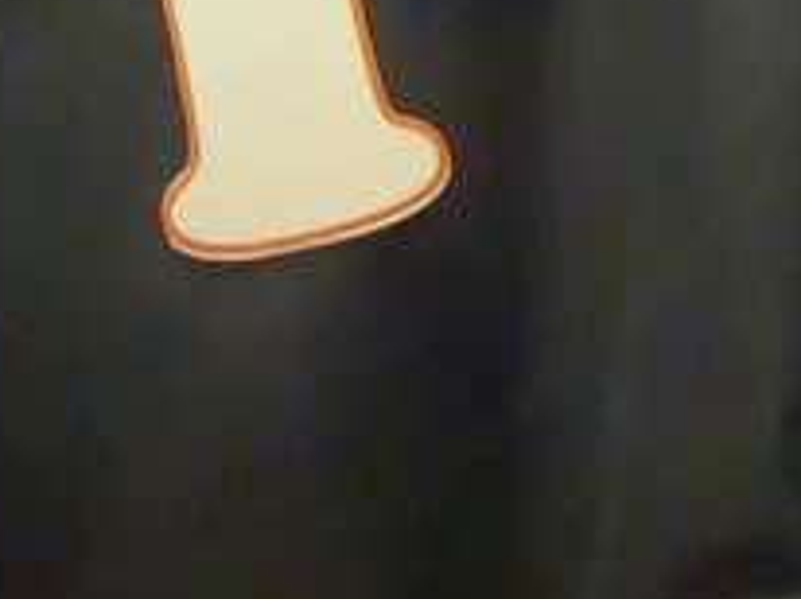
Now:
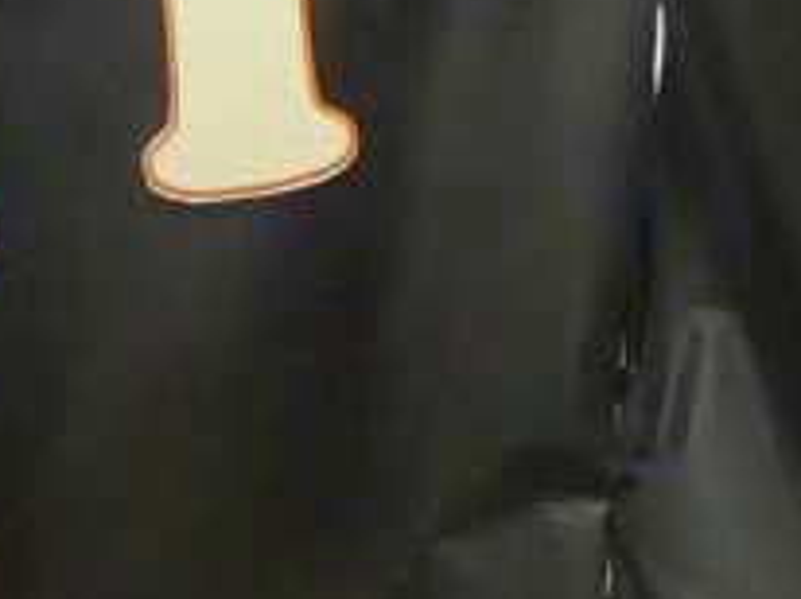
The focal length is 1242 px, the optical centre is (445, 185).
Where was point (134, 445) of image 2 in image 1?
[197, 567]
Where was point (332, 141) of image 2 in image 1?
[415, 161]
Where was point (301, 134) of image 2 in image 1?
[370, 154]
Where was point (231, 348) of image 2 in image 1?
[309, 440]
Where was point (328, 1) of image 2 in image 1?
out of view
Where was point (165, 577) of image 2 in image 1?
out of view
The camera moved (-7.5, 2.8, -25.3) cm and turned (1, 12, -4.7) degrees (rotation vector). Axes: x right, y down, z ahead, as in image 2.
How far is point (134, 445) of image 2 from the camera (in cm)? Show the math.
Match in image 1: (197, 567)
Lens distortion: too large to triangulate
Depth by eye ≈ 89.7 cm
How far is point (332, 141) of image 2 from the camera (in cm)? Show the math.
Match in image 1: (415, 161)
Lens distortion: small
Without the rotation = (415, 161) rotated by (-1, -12, 4.7) degrees = (151, 169)
Shift in x = 151 - 332 = -181 px
Pixels from centre = 151 - 445 = -294 px
Depth = (focal length × move right - pixels from centre × move ahead) / shift = (1242 × (-7.5) - (-294) × (-25.3)) / (-181) = (-9315 - 7438.2) / (-181) = -16753.2 / (-181) = 92.6 cm
